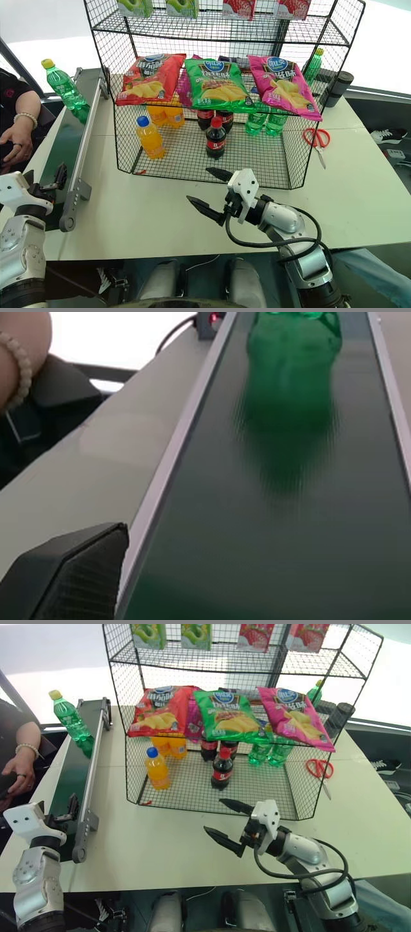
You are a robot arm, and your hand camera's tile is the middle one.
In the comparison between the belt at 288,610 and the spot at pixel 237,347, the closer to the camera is the belt at 288,610.
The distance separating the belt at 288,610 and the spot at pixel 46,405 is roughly 46 centimeters.
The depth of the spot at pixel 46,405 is 55 centimeters.
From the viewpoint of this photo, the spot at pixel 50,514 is 29 centimeters away.
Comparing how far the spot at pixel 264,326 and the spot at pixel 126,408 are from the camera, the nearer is the spot at pixel 264,326.
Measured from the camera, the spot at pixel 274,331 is 32 centimeters away.
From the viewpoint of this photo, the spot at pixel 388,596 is 14 centimeters away.
